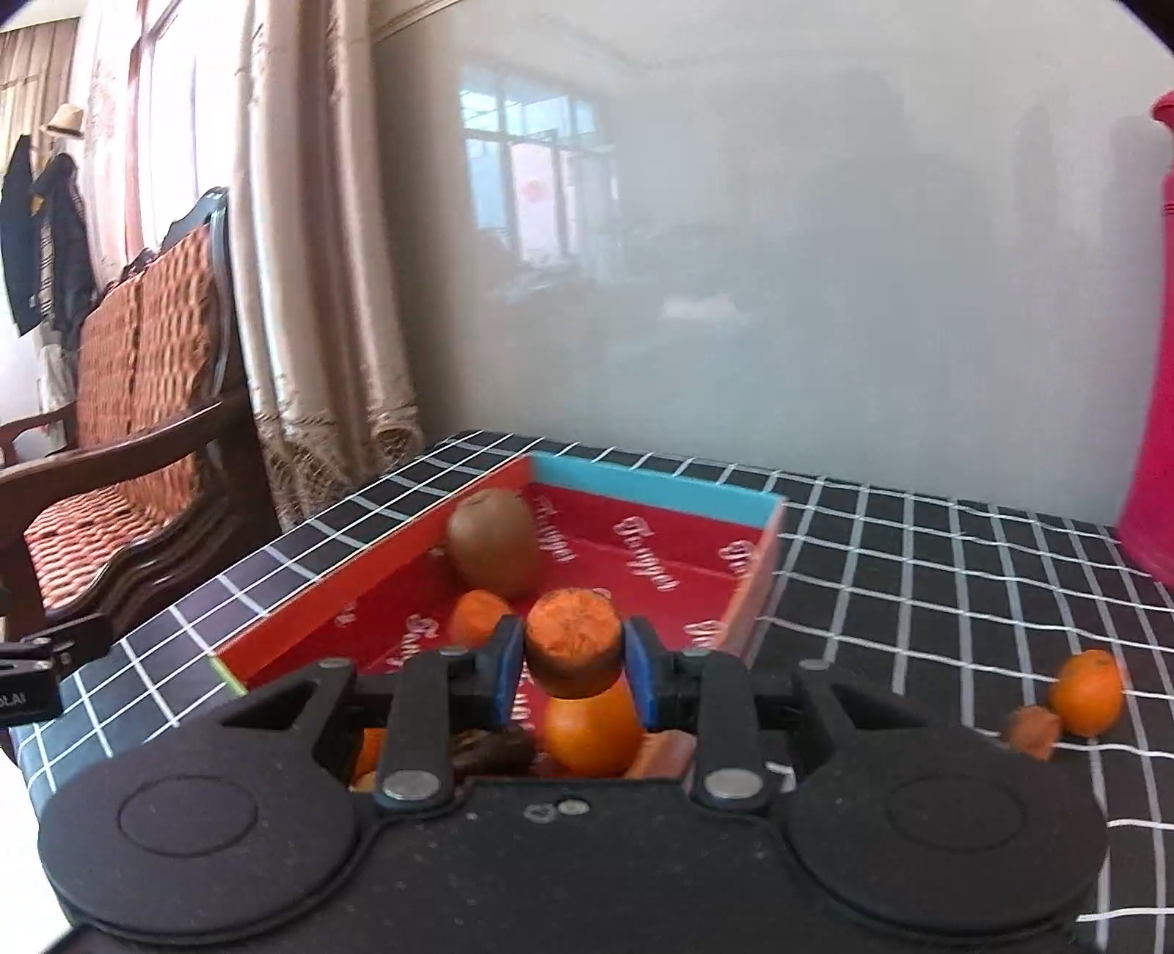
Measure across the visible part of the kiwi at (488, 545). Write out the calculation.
True size ≈ 4.8 cm
Opposite edges: (448, 554), (536, 536)
Size in the image = √((536 − 448)² + (554 − 536)²) = 90 px
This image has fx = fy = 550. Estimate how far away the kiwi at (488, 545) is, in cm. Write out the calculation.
Distance = focal length × true size ÷ size in the image = 550 × 4.8 ÷ 90 = 29.3 cm
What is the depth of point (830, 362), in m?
0.420
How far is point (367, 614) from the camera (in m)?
0.254
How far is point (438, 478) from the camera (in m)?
0.477
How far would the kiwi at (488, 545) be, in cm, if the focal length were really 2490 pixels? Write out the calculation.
Distance = focal length × true size ÷ size in the image = 2490 × 4.8 ÷ 90 = 132.8 cm
